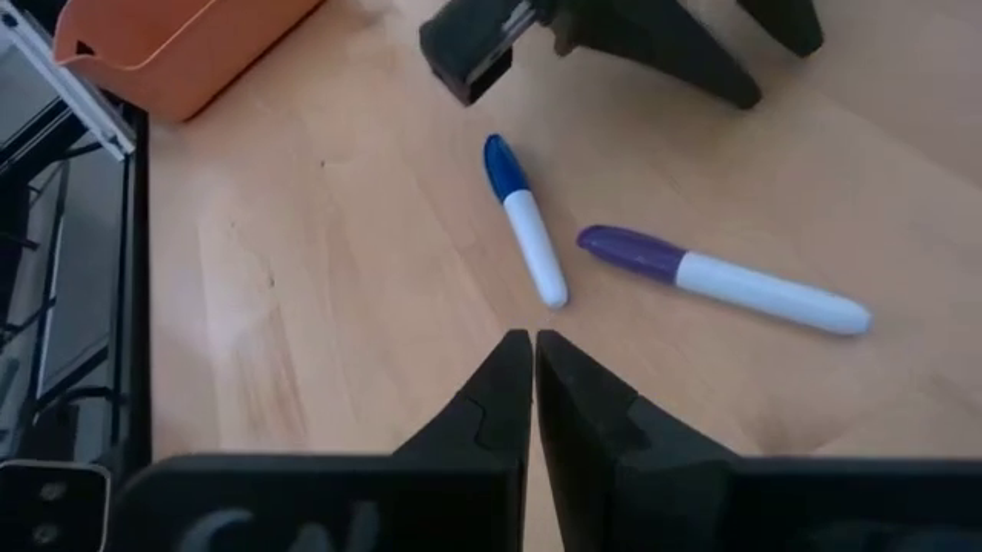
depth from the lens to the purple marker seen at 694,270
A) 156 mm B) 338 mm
A)
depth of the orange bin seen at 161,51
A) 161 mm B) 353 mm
B)
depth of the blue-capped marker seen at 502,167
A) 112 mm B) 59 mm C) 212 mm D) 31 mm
C)
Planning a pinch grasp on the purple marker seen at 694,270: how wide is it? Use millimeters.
12 mm.
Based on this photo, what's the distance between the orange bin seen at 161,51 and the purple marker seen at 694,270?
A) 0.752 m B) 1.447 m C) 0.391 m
C)
